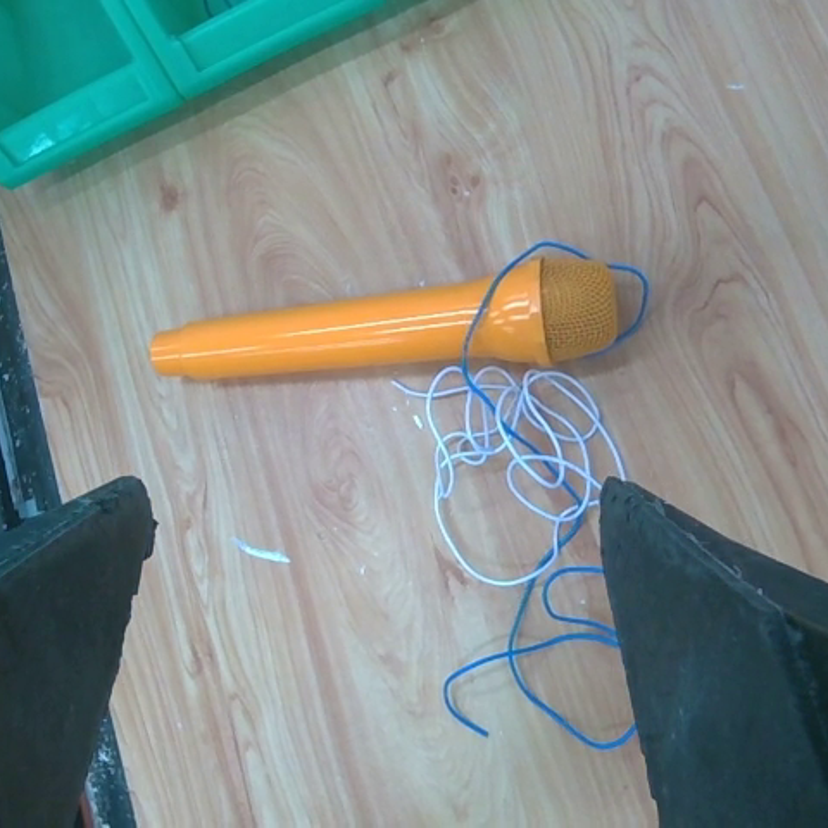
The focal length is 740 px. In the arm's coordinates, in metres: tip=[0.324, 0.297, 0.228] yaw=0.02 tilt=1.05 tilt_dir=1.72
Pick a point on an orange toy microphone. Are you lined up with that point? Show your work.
Orange toy microphone: pixel (547, 323)
Going straight down, the gripper lands at: (488, 514)
Error right in the picture ≈ 0.033 m
Error up in the picture ≈ 0.078 m
Picture right, in the arm's axes = (cos(yaw), sin(yaw)) = (cos(0.02), sin(0.02)) = (1.000, 0.020)
Picture up, in the arm's axes = (-sin(yaw), cos(yaw)) = (-0.020, 1.000)
Move = error right · picture right + error up · picture up = 0.033 · (1.000, 0.020) + 0.078 · (-0.020, 1.000) = (0.031, 0.079) m
Target = tip + move = (0.324, 0.297) + (0.031, 0.079) = (0.355, 0.376) m
Distance to move = √(0.031² + 0.079²) = 0.085 m
Lined up (within 0.02 m)? 0.085 ≥ 0.02, so no
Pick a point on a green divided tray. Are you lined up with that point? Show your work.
Green divided tray: pixel (45, 73)
Going straight down, the gripper lands at: (488, 514)
Error right in the picture ≈ -0.270 m
Error up in the picture ≈ 0.275 m
Picture right, in the arm's axes = (cos(yaw), sin(yaw)) = (cos(0.02), sin(0.02)) = (1.000, 0.020)
Picture up, in the arm's axes = (-sin(yaw), cos(yaw)) = (-0.020, 1.000)
Move = error right · picture right + error up · picture up = -0.270 · (1.000, 0.020) + 0.275 · (-0.020, 1.000) = (-0.276, 0.270) m
Target = tip + move = (0.324, 0.297) + (-0.276, 0.270) = (0.048, 0.567) m
Distance to move = √((-0.276)² + 0.270²) = 0.386 m
Lined up (within 0.02 m)? 0.386 ≥ 0.02, so no
